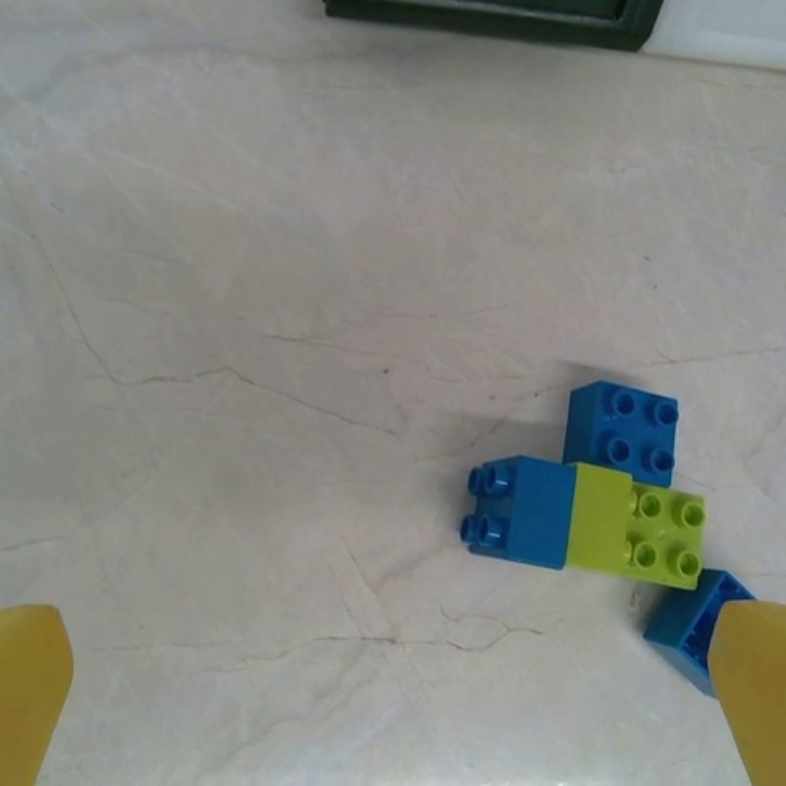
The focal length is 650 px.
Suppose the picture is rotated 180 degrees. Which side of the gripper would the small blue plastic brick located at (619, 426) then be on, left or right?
left
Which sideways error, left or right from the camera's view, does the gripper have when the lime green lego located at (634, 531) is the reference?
left
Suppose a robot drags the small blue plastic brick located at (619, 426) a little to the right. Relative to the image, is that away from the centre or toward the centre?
away from the centre
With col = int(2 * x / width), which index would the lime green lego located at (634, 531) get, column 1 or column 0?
column 1
